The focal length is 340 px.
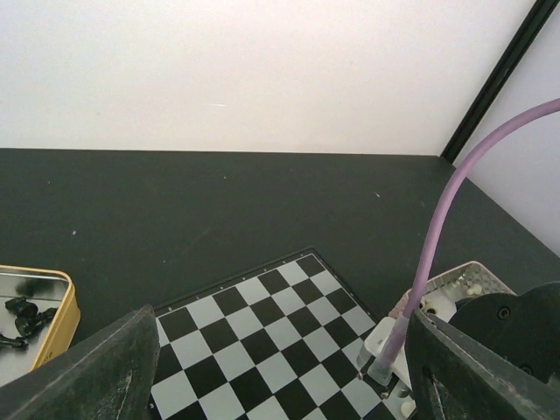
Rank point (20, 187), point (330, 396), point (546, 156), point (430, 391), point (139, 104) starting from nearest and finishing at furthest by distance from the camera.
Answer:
point (430, 391), point (330, 396), point (20, 187), point (139, 104), point (546, 156)

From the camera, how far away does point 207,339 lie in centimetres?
35.5

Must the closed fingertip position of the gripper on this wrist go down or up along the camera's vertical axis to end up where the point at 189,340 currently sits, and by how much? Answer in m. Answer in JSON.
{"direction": "down", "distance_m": 0.098}

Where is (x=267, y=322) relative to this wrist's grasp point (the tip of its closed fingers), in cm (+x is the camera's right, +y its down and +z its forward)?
(-1.7, 9.1, 29.0)

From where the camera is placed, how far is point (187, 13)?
51.0cm

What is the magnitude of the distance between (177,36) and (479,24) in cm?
60.7

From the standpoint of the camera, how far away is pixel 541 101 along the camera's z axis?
2.398ft

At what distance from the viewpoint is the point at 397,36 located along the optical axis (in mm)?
653

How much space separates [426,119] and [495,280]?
0.47 meters

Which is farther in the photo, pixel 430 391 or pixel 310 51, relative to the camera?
pixel 310 51

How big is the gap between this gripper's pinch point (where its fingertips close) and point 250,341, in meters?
0.29

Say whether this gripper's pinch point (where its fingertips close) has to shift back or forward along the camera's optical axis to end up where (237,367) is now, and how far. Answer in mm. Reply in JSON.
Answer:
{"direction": "forward", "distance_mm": 243}

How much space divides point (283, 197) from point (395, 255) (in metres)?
0.21

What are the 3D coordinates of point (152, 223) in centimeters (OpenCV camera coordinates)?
(-18.1, 1.6, 48.1)

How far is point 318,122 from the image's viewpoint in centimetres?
72.9

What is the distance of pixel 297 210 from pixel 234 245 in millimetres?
143

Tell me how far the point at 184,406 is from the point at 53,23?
513 millimetres

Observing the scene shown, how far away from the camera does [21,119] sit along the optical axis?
53.3cm

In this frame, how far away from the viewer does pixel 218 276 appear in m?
0.43

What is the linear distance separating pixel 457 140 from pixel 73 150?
880 millimetres

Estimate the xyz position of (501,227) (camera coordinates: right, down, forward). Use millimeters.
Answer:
(453, 30, 698)

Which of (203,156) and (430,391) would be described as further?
(203,156)

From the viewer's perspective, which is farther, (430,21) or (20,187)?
(430,21)

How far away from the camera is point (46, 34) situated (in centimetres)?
47.1

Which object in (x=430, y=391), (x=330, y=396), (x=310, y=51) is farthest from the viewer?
(x=310, y=51)

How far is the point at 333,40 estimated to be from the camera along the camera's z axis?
61.7 cm

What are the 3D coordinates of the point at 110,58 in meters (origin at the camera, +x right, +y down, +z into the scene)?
(-0.260, -0.235, 0.517)
